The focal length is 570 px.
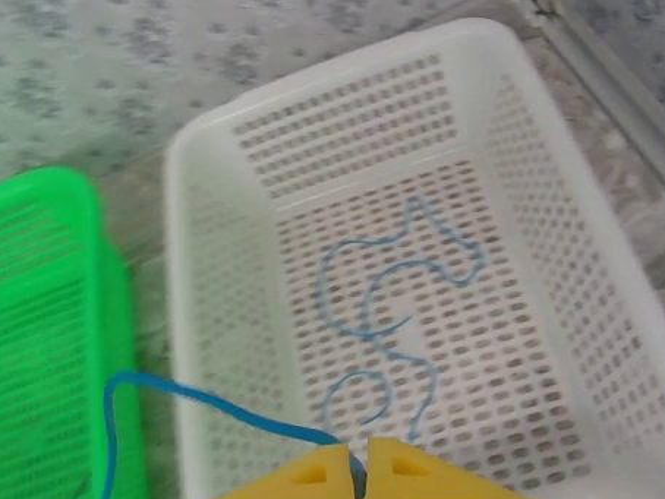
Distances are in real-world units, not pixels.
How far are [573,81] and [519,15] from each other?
0.343 ft

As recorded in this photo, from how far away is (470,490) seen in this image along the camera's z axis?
73mm

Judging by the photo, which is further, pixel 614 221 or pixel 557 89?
pixel 557 89

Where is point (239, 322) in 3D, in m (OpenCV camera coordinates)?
(-0.065, 0.051, 0.403)

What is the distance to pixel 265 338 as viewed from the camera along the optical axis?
425 millimetres

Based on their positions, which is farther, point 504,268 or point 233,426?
point 504,268

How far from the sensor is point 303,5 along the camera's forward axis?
0.531 meters

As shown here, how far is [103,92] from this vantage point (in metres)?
0.538

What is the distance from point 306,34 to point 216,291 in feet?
0.965

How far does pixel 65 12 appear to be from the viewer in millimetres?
469

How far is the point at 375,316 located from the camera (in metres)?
0.427

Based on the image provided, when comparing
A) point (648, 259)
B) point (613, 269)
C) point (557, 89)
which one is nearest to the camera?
point (613, 269)

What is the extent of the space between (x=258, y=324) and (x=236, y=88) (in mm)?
273

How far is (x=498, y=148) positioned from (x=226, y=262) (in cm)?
22.0

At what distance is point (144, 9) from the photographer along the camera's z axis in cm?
48.8

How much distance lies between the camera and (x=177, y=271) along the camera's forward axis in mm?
376

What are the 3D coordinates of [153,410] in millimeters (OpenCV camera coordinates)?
(-141, 127, 453)
